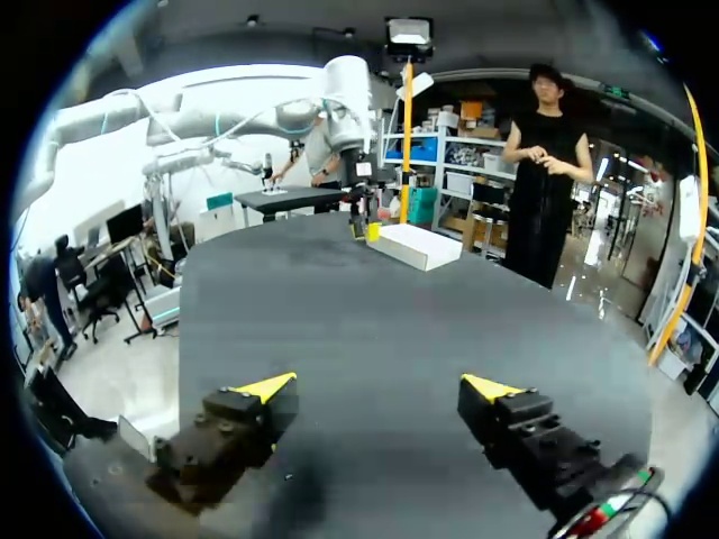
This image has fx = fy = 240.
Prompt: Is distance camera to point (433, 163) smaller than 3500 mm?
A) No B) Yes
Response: B

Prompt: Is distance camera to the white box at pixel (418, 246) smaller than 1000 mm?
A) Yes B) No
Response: A

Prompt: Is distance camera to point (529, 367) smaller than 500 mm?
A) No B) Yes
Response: B

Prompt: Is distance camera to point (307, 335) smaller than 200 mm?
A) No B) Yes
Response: A

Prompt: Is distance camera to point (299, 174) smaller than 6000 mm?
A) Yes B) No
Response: A

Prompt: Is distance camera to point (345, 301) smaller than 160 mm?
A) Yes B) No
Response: B

